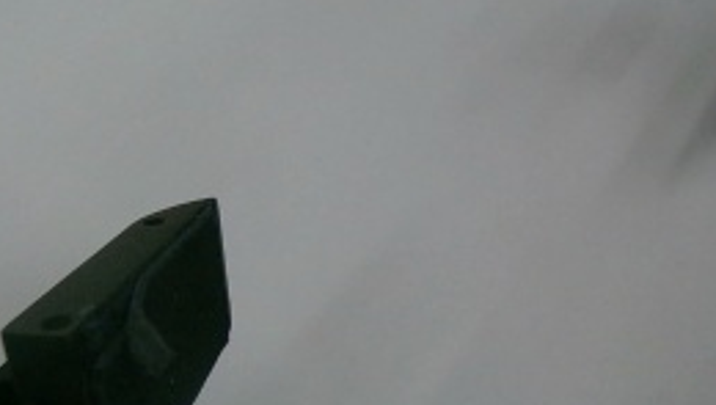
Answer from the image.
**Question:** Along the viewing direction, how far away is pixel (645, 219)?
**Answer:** Roughly 10.2 inches.

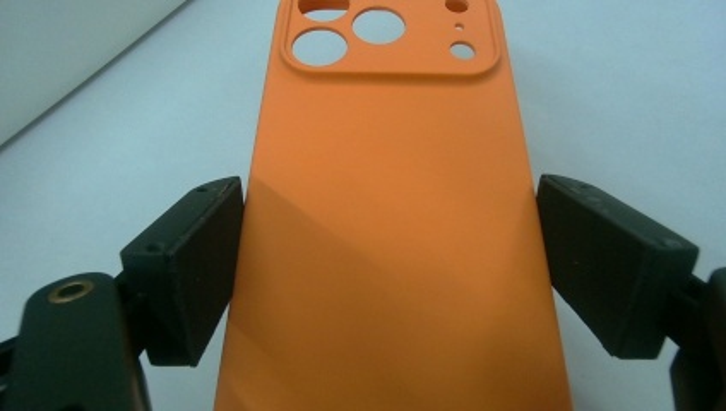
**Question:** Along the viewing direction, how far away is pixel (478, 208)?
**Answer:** Roughly 3.3 inches.

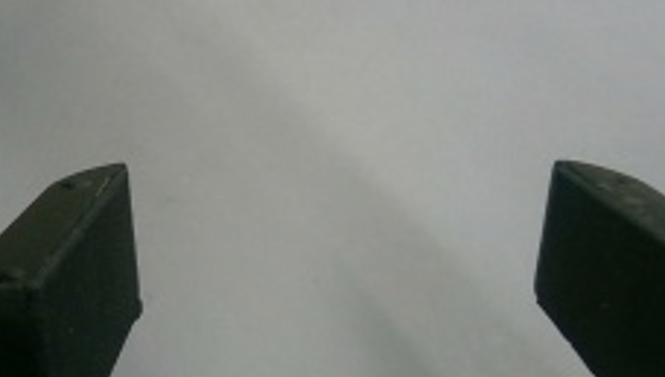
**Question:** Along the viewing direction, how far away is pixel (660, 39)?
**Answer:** Roughly 8.3 inches.

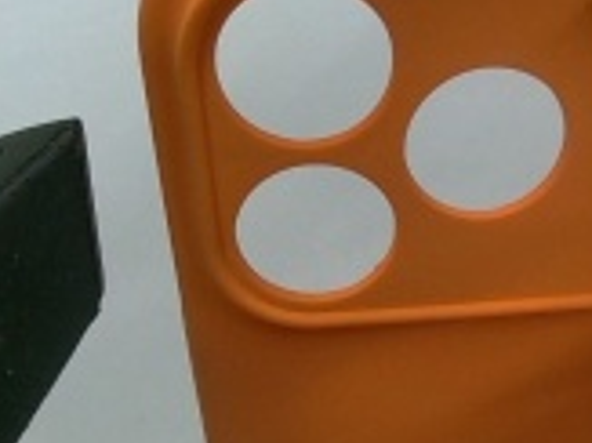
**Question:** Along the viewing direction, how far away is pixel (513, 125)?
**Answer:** Roughly 10.3 inches.

